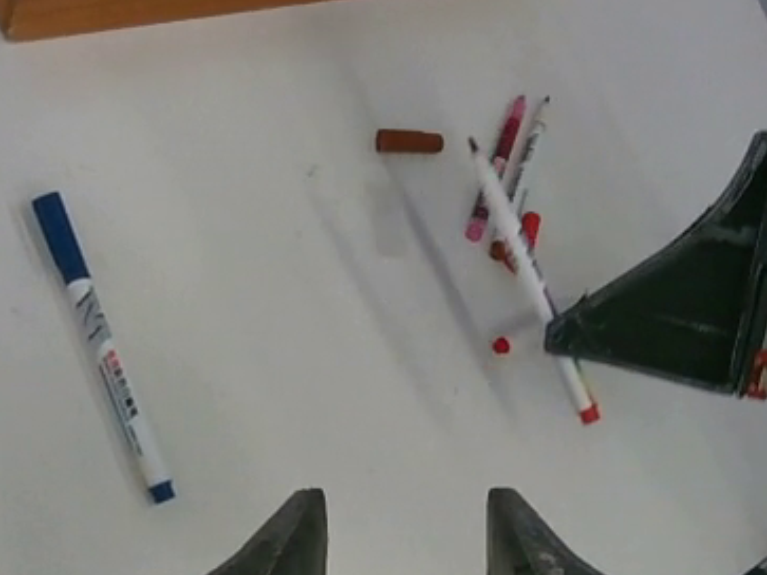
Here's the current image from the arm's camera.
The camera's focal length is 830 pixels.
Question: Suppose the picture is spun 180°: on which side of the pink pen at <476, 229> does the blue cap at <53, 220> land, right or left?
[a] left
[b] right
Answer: [b] right

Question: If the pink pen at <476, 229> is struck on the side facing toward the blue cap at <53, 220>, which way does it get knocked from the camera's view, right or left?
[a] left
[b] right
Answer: [b] right

